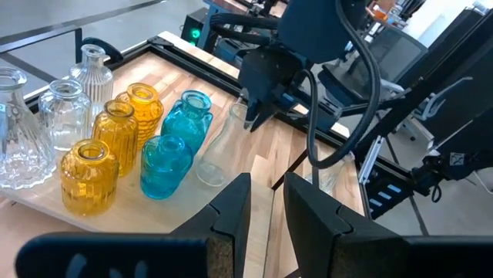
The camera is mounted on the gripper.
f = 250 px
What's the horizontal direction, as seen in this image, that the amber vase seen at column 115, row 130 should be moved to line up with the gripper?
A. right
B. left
A.
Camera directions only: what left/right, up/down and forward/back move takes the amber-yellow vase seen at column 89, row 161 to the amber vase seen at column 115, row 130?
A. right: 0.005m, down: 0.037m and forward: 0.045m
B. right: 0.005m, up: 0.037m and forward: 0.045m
B.
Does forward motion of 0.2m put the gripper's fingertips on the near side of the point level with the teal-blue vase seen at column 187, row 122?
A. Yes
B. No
A.
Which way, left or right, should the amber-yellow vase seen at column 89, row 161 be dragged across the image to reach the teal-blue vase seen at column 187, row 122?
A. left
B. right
B.
